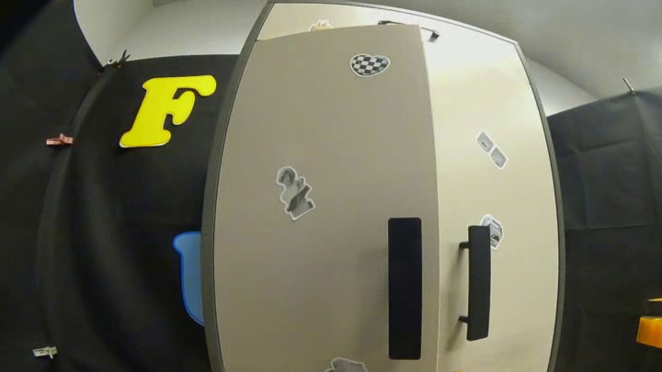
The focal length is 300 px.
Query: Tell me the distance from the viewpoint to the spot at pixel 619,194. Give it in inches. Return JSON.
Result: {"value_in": 29.3}
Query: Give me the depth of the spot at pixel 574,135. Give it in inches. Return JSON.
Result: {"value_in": 39.3}
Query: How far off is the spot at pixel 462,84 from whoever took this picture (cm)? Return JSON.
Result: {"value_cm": 45.3}
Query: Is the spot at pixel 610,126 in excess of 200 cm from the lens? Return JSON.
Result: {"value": false}
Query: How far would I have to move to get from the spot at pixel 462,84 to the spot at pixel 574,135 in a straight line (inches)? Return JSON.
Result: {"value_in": 40.3}
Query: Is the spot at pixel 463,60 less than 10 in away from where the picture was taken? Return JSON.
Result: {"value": false}
